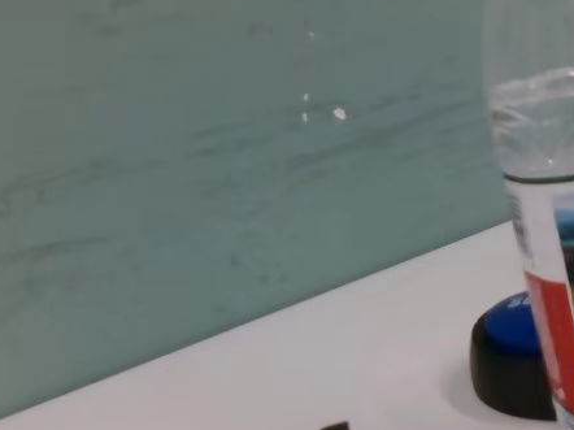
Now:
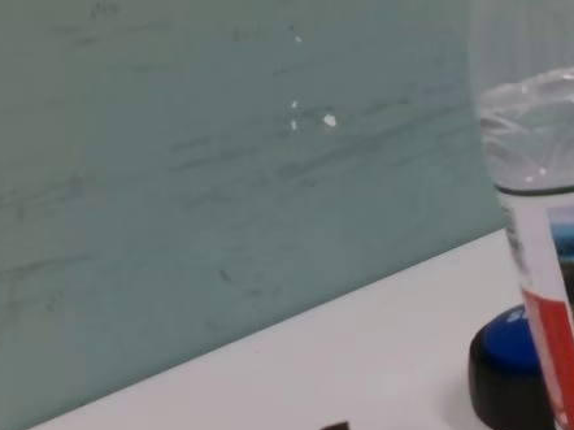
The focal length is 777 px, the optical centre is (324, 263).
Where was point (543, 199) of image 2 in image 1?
[548, 187]
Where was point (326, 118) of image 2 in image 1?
[336, 112]
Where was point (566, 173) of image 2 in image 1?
[570, 163]
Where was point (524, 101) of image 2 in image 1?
[532, 96]
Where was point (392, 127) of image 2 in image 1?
[399, 122]
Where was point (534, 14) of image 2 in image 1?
[544, 16]
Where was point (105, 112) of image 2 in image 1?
[124, 100]
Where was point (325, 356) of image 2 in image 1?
[331, 340]
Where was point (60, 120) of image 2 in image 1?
[80, 106]
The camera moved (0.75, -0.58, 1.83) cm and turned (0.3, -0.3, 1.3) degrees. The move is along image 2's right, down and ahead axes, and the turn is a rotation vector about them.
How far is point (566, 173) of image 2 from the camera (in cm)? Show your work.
Match in image 1: (570, 163)
Lens distortion: small
With the camera's turn undone = (570, 163) rotated by (-0.3, 0.3, -1.3) degrees = (572, 161)
Parallax in y = 161 - 173 = -12 px
Pixels from centre = 161 - 263 = -102 px
Depth = (focal length * move down - pixels from centre * move ahead) / parallax = (777 * (-0.58) - (-102) * 1.83) / (-12) = (-450.66 - (-186.66)) / (-12) = -264 / (-12) = 22.0 cm
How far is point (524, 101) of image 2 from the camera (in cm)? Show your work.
Match in image 1: (532, 96)
Lens distortion: small
With the camera's turn undone = (532, 96) rotated by (-0.3, 0.3, -1.3) degrees = (532, 95)
Parallax in x = 532 - 524 = 8 px, too small to triangulate
Depth by eye ~ 22.0 cm
